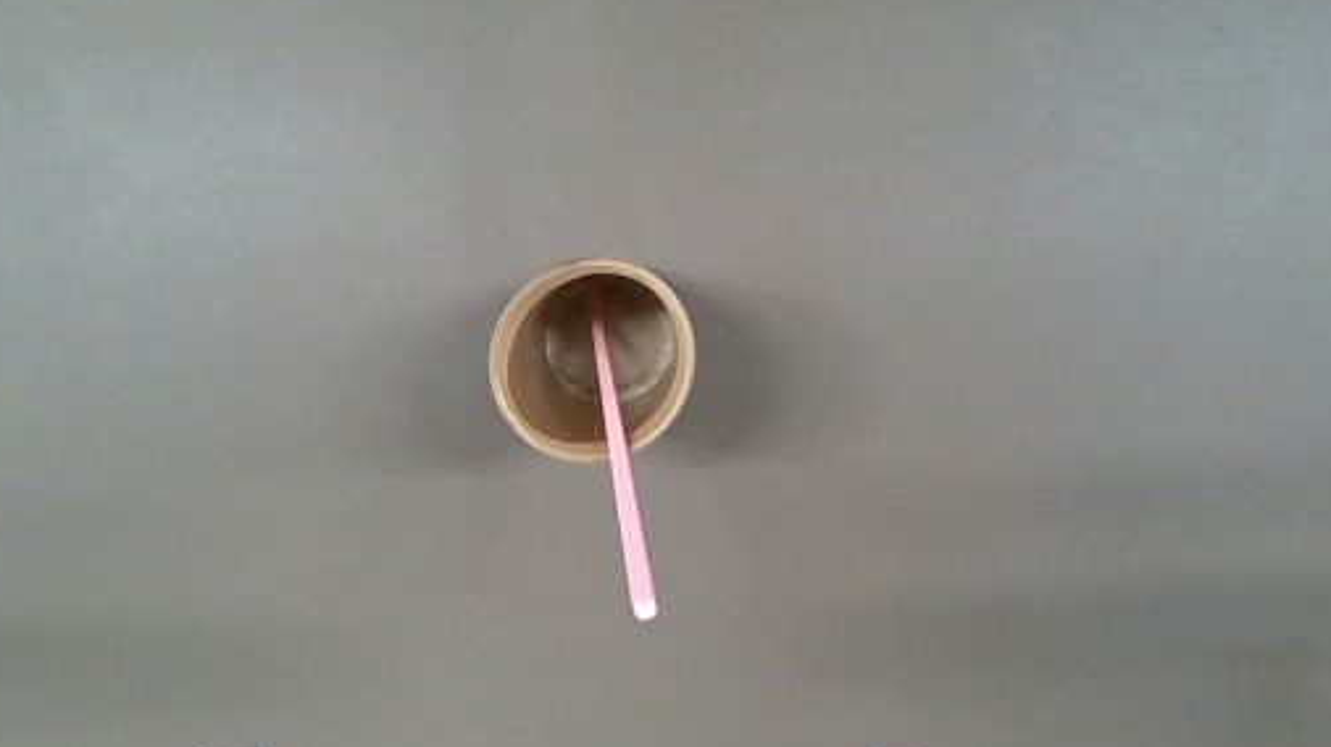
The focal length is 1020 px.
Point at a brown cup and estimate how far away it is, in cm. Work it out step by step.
Location: (548, 419)
Endpoints: (493, 383), (692, 334)
Size in the image = √((692 − 493)² + (383 − 334)²) = 205 px
True size ≈ 8.2 cm
Distance = focal length × true size ÷ size in the image = 1020 × 8.2 ÷ 205 = 40.8 cm
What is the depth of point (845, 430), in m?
0.529
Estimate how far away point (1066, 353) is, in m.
0.520
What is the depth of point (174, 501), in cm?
54.6
